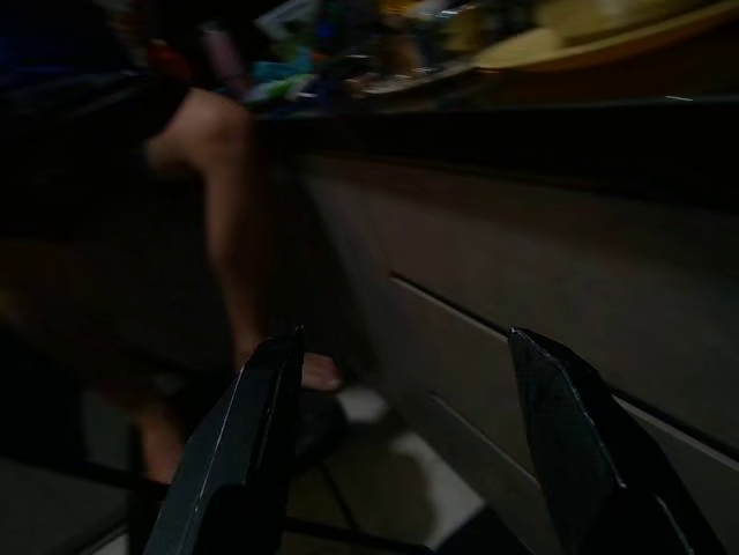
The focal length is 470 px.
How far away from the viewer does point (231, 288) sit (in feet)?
2.786

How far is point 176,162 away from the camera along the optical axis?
2.736 feet

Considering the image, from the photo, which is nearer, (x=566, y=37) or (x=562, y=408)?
(x=562, y=408)

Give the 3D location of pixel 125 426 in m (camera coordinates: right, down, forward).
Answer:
(-0.461, 0.301, 0.886)

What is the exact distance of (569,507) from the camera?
7.8cm

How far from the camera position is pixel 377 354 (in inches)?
39.62

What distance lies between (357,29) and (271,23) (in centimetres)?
38.5

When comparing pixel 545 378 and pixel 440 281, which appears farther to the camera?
pixel 440 281

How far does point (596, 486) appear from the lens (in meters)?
0.072

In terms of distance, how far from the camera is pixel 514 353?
0.108m

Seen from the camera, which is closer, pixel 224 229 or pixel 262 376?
pixel 262 376

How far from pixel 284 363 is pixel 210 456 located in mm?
23

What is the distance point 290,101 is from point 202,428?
902 mm

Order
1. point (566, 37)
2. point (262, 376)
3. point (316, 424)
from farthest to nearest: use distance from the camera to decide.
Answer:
point (316, 424) → point (566, 37) → point (262, 376)

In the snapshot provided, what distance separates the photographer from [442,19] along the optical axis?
478mm

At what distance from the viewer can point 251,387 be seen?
0.081 metres

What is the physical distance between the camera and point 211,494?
0.064 meters

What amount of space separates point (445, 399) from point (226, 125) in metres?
0.568

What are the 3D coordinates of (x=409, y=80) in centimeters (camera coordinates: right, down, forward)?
(4.3, -19.6, 49.4)

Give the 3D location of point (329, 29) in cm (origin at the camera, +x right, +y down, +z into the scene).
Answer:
(-8.3, -50.4, 100.0)

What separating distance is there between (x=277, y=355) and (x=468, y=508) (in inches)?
37.86

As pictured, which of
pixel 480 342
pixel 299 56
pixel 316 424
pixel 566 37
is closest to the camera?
pixel 566 37

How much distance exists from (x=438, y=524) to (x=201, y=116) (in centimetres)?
85.6
